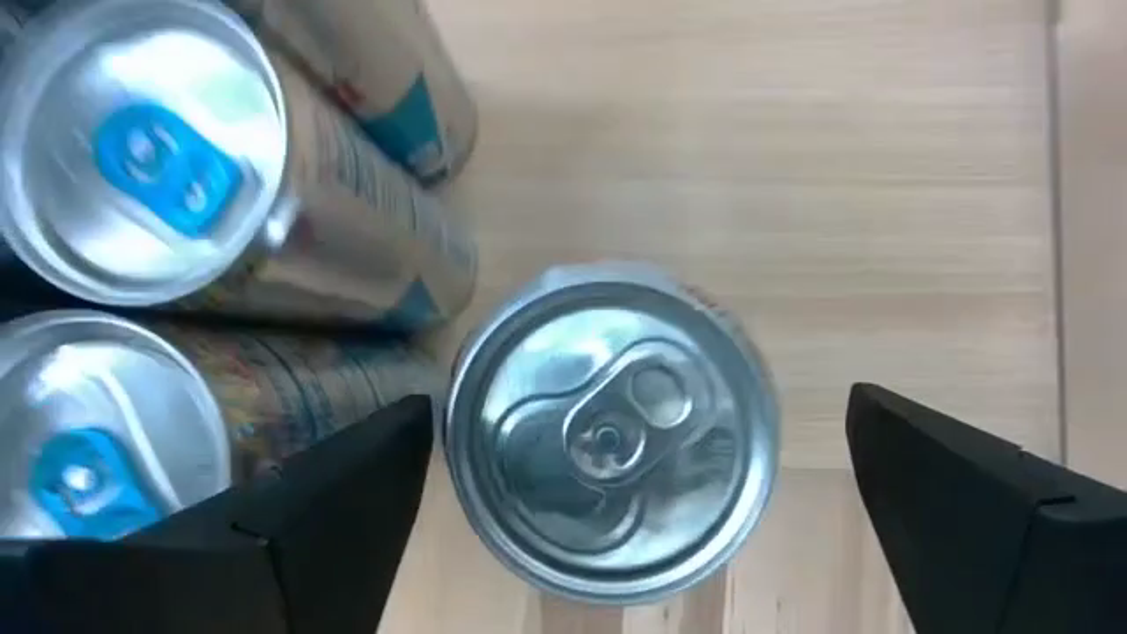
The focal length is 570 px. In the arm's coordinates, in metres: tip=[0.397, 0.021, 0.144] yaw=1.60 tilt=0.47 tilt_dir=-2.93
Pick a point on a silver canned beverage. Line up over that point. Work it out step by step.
Silver canned beverage: pixel (608, 432)
Spot straight below the gripper: (619, 421)
Gap right in the image ≈ -0.002 m
Gap up in the image ≈ -0.001 m
Image right, in the arm's axes = (cos(yaw), sin(yaw)) = (cos(1.60), sin(1.60)) = (-0.029, 1.000)
Image up, in the arm's axes = (-sin(yaw), cos(yaw)) = (-1.000, -0.029)
Move = gap right · image right + gap up · image up = -0.002 · (-0.029, 1.000) + (-0.001) · (-1.000, -0.029) = (0.001, -0.002) m
Goal = tip + move = (0.397, 0.021) + (0.001, -0.002) = (0.398, 0.019) m
Distance to move = √(0.001² + (-0.002)²) = 0.002 m
Lined up before the move (within 0.02 m)? 0.002 < 0.02, so yes
